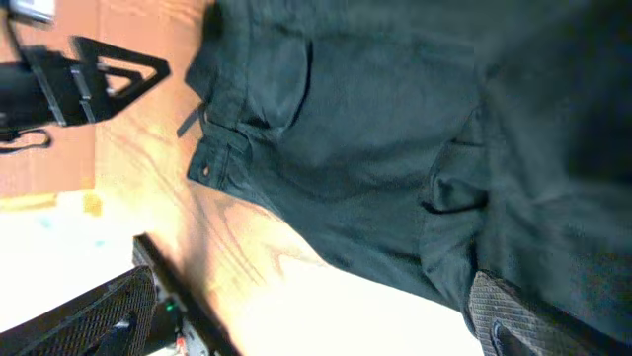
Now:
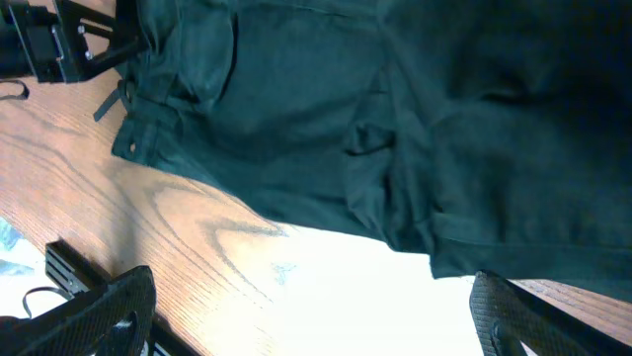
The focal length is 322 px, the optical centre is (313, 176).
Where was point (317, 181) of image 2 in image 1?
[387, 232]
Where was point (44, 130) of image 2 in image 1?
[139, 134]
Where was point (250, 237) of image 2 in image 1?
[311, 269]
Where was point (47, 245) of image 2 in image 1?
[134, 237]
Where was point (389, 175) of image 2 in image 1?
[477, 245]
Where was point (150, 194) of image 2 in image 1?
[221, 207]
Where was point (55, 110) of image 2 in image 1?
[147, 118]
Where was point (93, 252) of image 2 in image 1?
[169, 251]
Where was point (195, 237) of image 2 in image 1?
[258, 257]
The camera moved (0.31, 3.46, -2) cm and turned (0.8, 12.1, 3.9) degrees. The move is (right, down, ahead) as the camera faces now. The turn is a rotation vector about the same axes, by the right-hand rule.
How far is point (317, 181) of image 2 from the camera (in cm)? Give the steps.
Match in image 1: (387, 232)
Lens distortion: small
With the camera's turn undone = (387, 232) rotated by (-0.8, -12.1, -3.9) degrees = (322, 232)
Disparity in y = 232 - 181 = 51 px
Pixels from centre = 232 - 176 = 56 px
Depth = (focal length * move down - pixels from centre * move ahead) / disparity = (322 * 3.46 - 56 * (-2)) / 51 = (1114.12 - (-112)) / 51 = 1226.12 / 51 = 24.0 cm
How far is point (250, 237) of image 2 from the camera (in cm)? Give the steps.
Match in image 1: (311, 269)
Lens distortion: small
With the camera's turn undone = (311, 269) rotated by (-0.8, -12.1, -3.9) degrees = (249, 278)
Disparity in y = 278 - 237 = 41 px
Pixels from centre = 278 - 176 = 102 px
Depth = (focal length * move down - pixels from centre * move ahead) / disparity = (322 * 3.46 - 102 * (-2)) / 41 = (1114.12 - (-204)) / 41 = 1318.12 / 41 = 32.1 cm
